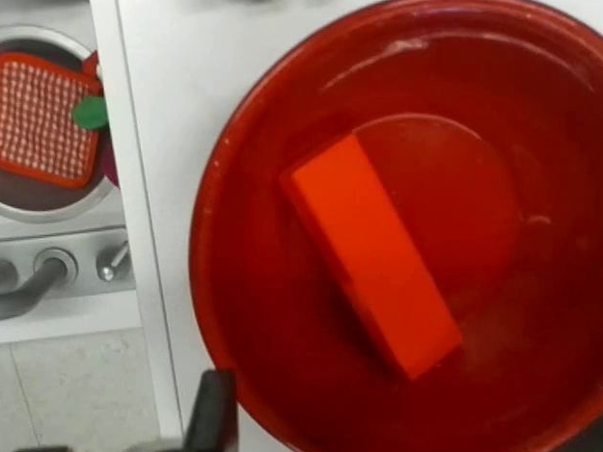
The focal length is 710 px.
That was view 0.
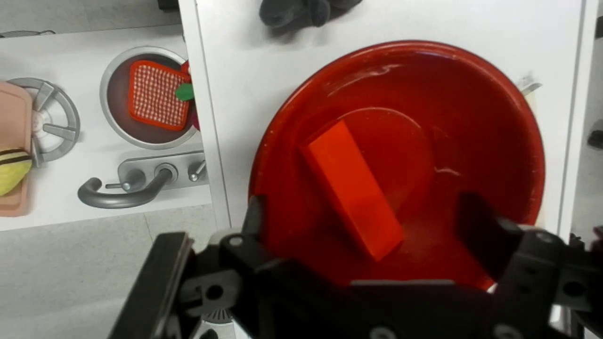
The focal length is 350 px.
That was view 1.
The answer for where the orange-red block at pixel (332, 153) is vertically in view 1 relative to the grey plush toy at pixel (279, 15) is down.
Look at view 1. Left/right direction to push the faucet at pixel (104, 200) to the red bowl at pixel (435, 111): right.
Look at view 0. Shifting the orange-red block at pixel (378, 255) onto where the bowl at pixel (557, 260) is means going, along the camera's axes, 6.4 cm right, 0.1 cm down and 0.9 cm forward.
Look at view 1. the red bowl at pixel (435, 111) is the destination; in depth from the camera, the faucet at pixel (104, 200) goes closer
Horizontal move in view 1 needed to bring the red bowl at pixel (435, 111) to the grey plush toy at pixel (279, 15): left.
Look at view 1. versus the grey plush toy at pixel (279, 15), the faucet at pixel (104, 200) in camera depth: farther
